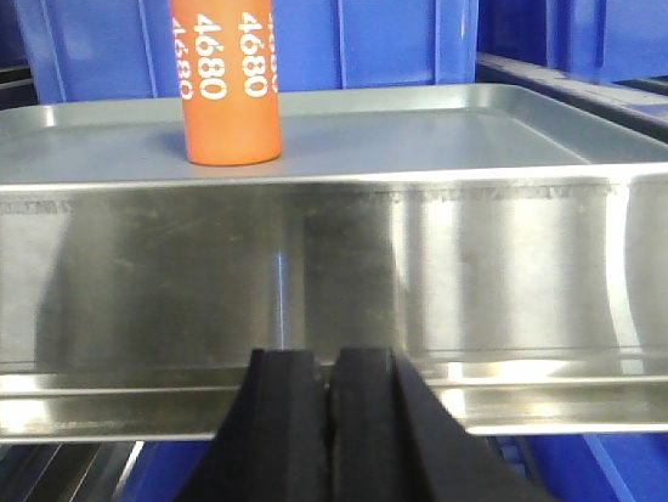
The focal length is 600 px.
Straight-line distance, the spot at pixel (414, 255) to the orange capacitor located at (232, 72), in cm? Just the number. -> 13.7
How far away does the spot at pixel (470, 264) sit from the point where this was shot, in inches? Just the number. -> 7.9
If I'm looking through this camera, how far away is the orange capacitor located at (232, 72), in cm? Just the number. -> 27.5
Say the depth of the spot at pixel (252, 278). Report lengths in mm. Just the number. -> 199
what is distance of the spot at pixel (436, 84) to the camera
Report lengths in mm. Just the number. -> 440
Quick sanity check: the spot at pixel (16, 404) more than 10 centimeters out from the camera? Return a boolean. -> True
